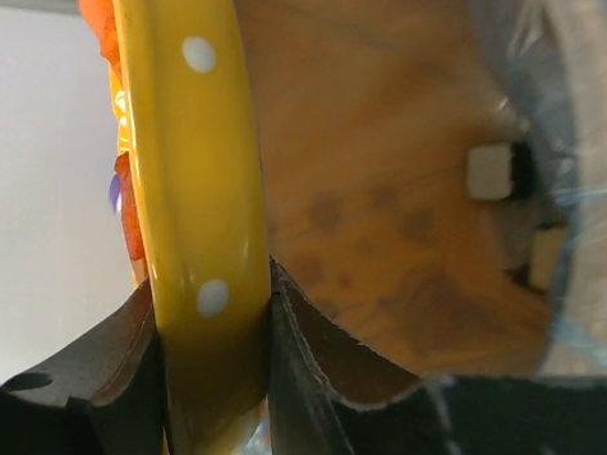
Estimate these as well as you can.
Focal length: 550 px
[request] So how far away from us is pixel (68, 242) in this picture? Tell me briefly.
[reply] 635 mm from the camera.
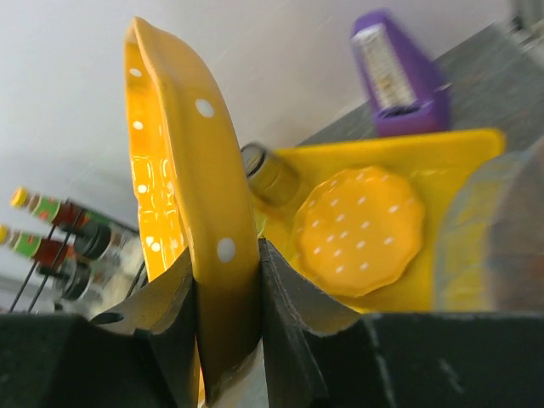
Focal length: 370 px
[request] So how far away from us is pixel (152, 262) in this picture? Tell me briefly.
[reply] 263 mm from the camera.
